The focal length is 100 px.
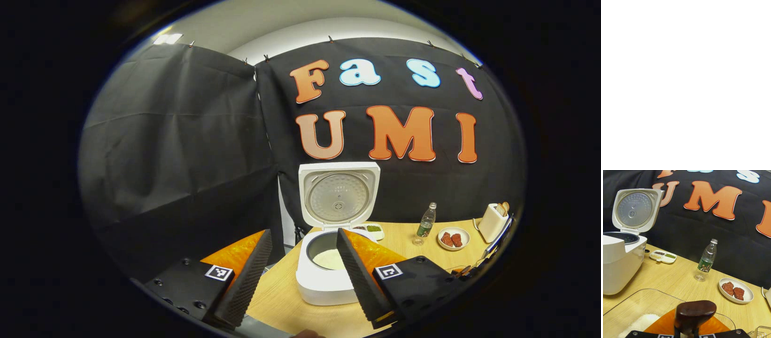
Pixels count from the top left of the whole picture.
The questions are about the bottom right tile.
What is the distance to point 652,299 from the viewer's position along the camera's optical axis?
25.5cm

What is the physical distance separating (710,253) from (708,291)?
176 mm

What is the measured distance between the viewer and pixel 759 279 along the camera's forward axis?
548 millimetres

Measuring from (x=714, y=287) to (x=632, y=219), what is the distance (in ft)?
1.626

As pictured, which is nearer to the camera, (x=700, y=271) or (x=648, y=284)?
(x=648, y=284)

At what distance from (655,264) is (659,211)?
1.702ft

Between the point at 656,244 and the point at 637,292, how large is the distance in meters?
0.612

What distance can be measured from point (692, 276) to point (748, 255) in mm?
394

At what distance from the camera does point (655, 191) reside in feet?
0.996

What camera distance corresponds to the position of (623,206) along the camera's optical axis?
332mm

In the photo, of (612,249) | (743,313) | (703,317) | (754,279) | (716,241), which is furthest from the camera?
(754,279)

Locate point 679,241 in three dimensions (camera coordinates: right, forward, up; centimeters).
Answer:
(-5.6, 73.2, 10.9)

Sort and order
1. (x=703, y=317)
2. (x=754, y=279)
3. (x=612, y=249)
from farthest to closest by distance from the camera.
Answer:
(x=754, y=279)
(x=612, y=249)
(x=703, y=317)

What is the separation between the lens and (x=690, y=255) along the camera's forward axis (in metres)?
0.722

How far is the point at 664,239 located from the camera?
0.779 metres

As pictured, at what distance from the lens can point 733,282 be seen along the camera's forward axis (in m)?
0.469

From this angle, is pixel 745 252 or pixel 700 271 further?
pixel 745 252

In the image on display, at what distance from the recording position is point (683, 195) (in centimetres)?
62.6

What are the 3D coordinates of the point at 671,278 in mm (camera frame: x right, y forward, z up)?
(-66, 411, -116)

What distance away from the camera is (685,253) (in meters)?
0.736

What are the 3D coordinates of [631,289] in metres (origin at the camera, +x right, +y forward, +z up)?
(-0.177, 0.269, -0.126)

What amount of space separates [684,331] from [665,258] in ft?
1.767

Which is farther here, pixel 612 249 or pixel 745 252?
pixel 745 252
